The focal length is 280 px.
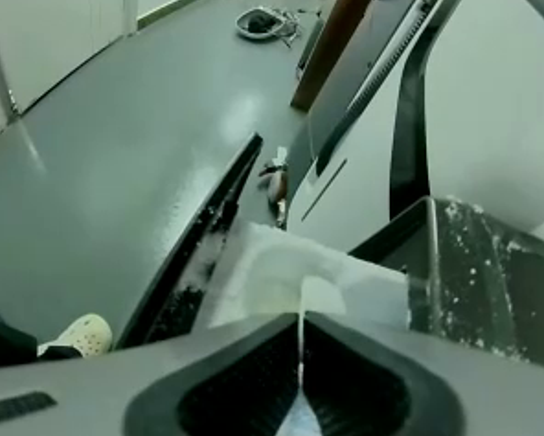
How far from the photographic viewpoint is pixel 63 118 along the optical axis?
1.132 m

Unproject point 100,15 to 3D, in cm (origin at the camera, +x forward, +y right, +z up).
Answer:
(122.2, -103.5, 111.9)

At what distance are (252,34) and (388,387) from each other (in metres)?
2.364

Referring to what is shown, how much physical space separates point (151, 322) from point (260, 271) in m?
0.070

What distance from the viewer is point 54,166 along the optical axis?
1.008m

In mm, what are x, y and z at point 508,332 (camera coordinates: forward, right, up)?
(116, 123, -66)

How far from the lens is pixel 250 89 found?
63.07 inches

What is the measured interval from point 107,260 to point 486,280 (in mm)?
1046

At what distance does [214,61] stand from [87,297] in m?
1.554

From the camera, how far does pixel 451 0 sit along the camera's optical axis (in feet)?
0.951

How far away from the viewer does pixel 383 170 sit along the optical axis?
443 mm

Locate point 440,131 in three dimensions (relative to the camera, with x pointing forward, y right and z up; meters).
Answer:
(0.344, 0.244, 0.121)

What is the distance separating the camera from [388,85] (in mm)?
435

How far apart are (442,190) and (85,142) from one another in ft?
4.449

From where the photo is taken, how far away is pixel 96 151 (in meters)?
1.100

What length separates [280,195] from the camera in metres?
1.099

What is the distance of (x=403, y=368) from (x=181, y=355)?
0.061 metres

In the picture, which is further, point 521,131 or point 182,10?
point 182,10

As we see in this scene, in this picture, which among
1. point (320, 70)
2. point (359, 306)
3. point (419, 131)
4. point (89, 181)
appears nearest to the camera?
point (359, 306)

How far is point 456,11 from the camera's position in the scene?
28.5 centimetres

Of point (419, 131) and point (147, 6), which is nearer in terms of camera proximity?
point (419, 131)

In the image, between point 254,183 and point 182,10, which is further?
point 182,10

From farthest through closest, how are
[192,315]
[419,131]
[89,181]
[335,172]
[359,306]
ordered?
[89,181], [335,172], [419,131], [359,306], [192,315]
